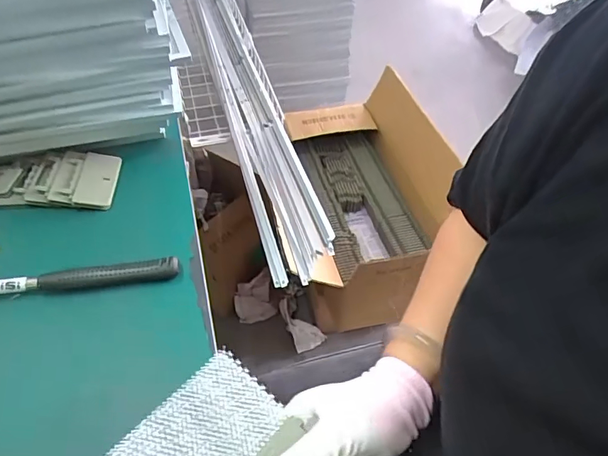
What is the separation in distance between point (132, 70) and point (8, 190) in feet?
0.666

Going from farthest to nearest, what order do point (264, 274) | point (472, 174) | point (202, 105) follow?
point (264, 274) → point (202, 105) → point (472, 174)

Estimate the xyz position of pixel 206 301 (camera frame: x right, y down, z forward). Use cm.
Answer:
(-9.5, 7.1, 45.2)

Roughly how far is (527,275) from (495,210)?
3.09 inches

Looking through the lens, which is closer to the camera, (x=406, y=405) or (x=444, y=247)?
(x=406, y=405)

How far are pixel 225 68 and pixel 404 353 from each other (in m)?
0.883

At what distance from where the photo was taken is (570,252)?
0.236m

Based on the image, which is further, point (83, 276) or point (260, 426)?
point (83, 276)

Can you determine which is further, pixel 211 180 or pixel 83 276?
pixel 211 180

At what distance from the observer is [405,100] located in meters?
1.297

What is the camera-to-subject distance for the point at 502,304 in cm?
25.9

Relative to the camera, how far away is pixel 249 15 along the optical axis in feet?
4.942

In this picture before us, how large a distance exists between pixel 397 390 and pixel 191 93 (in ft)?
2.808

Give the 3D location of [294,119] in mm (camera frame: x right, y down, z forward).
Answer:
(-25, -290, 1254)

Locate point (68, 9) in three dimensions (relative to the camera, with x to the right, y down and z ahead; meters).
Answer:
(-0.218, -0.202, 0.424)

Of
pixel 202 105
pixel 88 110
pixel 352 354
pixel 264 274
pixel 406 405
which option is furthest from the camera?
pixel 264 274

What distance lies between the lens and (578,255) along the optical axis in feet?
0.763

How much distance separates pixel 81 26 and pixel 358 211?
85.9 cm

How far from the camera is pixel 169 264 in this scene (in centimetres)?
45.8

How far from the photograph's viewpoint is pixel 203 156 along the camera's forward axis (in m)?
1.242

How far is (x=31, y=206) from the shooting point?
0.517m

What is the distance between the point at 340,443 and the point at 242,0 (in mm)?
1443

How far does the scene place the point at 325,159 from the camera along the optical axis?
4.130 feet
